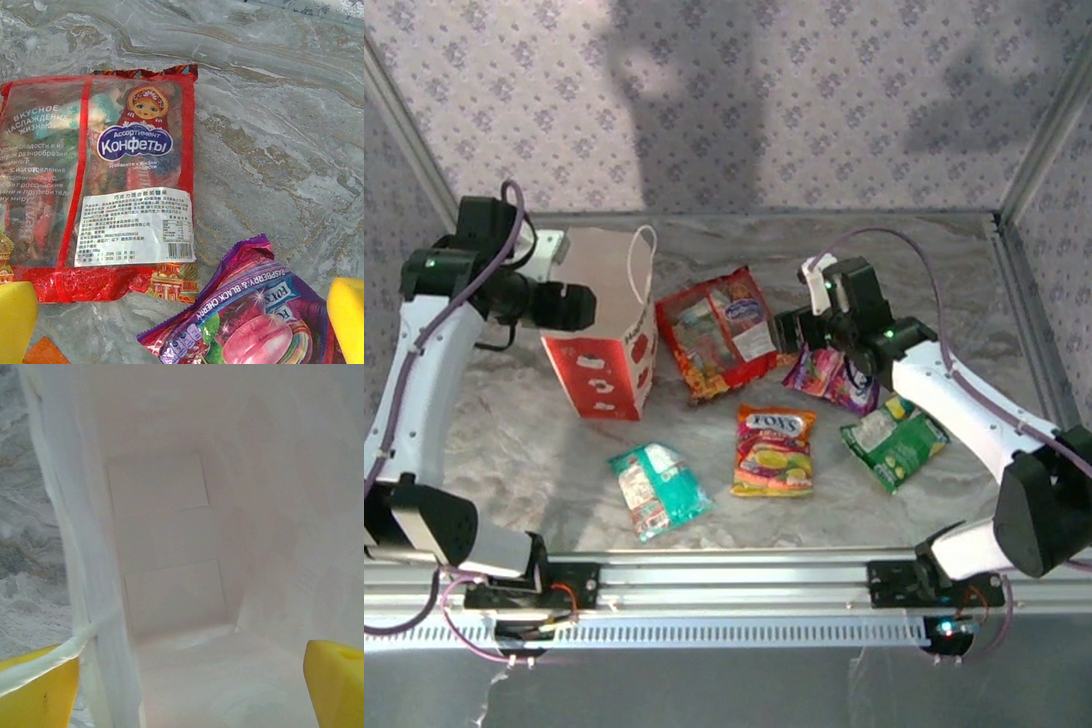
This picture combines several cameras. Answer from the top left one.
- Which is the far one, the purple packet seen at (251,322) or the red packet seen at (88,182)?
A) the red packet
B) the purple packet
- A
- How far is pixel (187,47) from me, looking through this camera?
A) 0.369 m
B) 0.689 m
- A
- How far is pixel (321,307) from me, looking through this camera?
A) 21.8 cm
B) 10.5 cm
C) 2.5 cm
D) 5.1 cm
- A
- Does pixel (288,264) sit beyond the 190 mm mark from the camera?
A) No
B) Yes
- B
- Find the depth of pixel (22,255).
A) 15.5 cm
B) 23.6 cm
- B
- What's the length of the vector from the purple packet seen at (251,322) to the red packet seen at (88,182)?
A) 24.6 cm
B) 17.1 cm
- B
